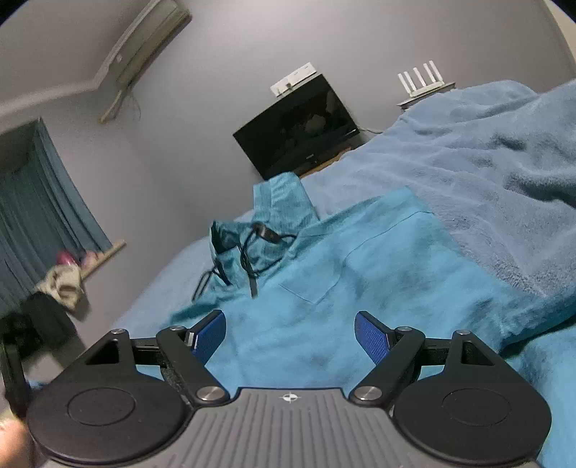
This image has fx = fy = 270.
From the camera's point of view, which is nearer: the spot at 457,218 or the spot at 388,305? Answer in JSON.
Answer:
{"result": "spot at 388,305"}
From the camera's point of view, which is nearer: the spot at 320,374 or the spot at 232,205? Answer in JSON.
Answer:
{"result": "spot at 320,374"}
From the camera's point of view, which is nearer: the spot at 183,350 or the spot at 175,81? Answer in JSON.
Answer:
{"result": "spot at 183,350"}
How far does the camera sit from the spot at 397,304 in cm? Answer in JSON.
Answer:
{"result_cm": 22.1}
